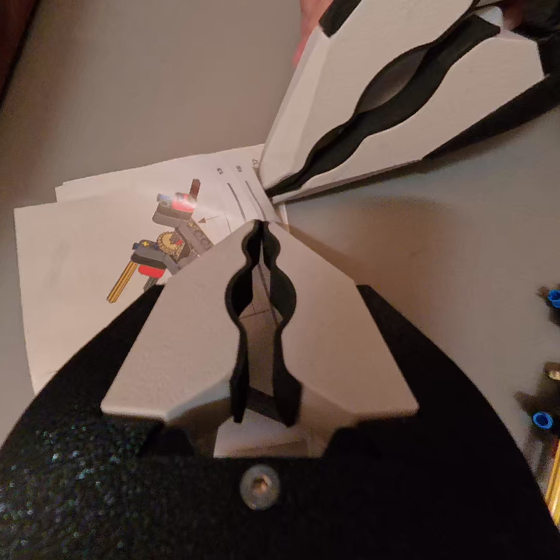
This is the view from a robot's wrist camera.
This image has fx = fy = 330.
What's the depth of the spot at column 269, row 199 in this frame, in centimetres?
14.5 centimetres
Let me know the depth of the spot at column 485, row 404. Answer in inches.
2.8 inches
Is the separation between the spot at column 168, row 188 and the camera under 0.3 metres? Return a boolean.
true
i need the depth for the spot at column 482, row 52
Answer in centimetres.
9.8 centimetres
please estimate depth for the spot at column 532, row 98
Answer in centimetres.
11.0 centimetres
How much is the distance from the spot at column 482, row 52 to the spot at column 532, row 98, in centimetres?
2.7 centimetres
